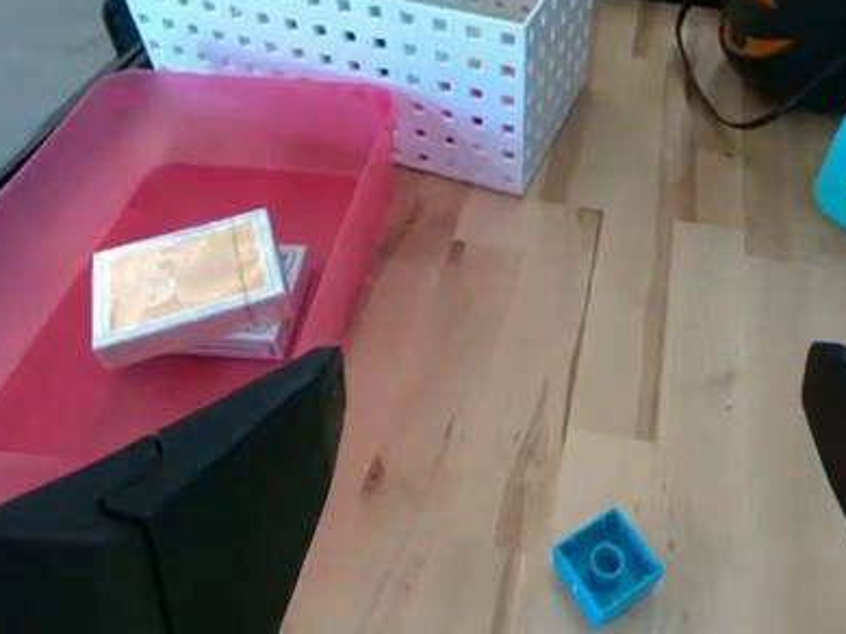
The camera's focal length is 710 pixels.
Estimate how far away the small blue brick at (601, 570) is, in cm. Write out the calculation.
True size ≈ 3.5 cm
Edges: (571, 591), (643, 543)
Size in the image = √((643 - 571)² + (591 - 543)²) = 87 px
Distance from the camera = focal length × true size / size in the image = 710 × 3.5 / 87 = 28.6 cm
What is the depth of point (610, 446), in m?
0.338
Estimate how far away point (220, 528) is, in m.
0.070
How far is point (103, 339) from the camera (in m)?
0.327
